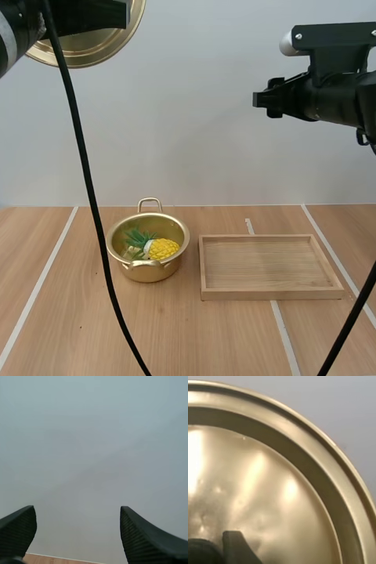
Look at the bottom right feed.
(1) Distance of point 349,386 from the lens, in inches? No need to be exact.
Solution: Around 17 inches
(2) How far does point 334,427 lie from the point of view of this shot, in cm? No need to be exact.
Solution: Around 42 centimeters
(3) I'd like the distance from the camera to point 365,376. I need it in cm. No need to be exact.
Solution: Around 43 centimeters
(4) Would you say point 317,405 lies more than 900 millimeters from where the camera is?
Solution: No
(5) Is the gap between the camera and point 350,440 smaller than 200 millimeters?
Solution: No
